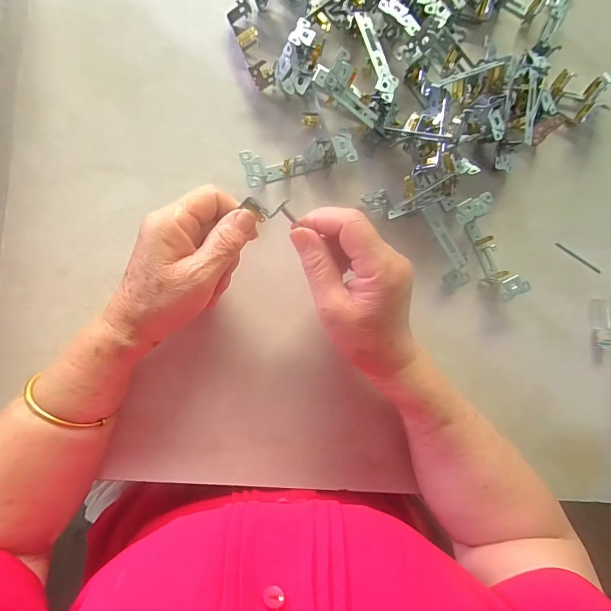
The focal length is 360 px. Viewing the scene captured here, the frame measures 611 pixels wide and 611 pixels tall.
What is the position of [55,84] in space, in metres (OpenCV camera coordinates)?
(-0.224, -0.196, 0.330)

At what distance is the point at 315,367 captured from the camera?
0.343m

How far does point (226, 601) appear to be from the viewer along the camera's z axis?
0.177m

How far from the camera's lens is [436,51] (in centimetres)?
36.3

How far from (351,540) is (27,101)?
17.42 inches

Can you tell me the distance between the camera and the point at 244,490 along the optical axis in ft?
1.084

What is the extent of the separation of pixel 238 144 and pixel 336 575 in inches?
13.97

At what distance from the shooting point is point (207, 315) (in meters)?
0.332

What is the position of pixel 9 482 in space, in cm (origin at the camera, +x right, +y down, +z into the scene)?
(-20.6, 12.4, 23.8)

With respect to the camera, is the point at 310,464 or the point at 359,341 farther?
the point at 310,464

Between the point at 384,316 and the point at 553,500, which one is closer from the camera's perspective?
the point at 384,316

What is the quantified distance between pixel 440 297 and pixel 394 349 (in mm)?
139

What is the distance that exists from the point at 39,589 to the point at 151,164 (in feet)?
1.175

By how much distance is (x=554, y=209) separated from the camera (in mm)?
393

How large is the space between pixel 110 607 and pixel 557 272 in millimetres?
467

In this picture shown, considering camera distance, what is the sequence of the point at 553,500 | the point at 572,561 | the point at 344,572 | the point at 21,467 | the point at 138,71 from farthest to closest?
the point at 138,71 → the point at 553,500 → the point at 572,561 → the point at 21,467 → the point at 344,572

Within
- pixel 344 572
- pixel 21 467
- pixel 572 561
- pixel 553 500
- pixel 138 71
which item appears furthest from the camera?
pixel 138 71

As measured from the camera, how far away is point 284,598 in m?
0.190

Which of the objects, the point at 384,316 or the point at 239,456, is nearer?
the point at 384,316

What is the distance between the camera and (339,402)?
0.344 metres

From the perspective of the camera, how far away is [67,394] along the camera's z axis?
25.0cm

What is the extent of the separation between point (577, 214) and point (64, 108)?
51.9cm

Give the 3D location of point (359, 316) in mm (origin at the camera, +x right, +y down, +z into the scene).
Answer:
(38, 9, 253)
